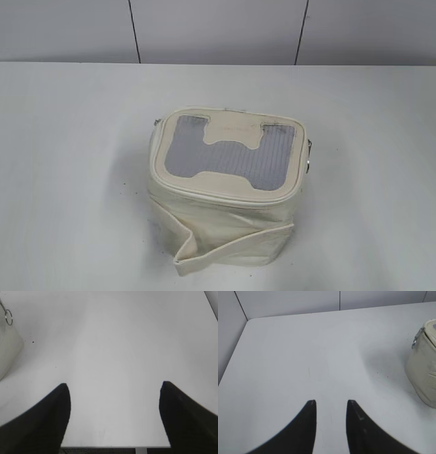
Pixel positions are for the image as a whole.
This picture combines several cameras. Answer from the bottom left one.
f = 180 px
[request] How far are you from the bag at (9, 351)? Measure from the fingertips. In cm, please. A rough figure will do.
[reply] 32cm
